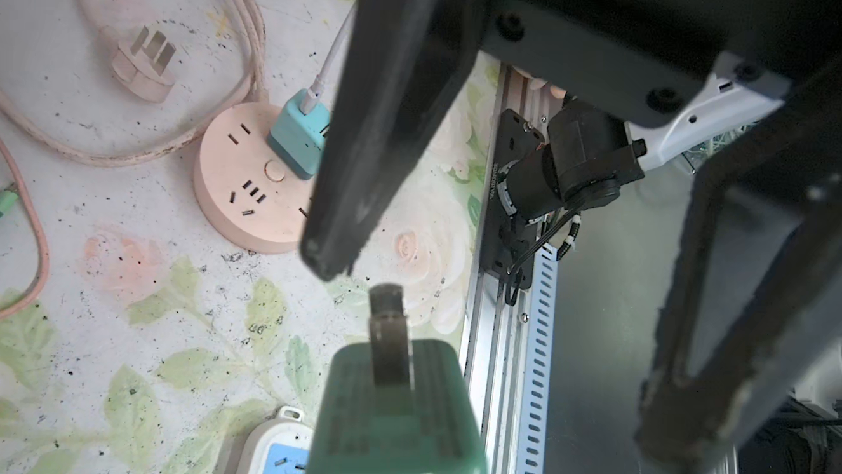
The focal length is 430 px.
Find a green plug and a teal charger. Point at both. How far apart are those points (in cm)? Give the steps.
Green plug: pixel (397, 473), depth ≈ 5.6 cm
Teal charger: pixel (300, 131), depth ≈ 28.4 cm
Gap in the image plane ≈ 14.1 cm
Depth gap = 28.4 - 5.6 = 22.8 cm
Straight-line distance = √(gap in the image plane² + depth gap²) = √(14.1² + 22.8²) = 26.8 cm
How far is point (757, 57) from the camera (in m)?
0.086
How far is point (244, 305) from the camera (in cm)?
31.1
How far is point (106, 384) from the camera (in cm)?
26.0
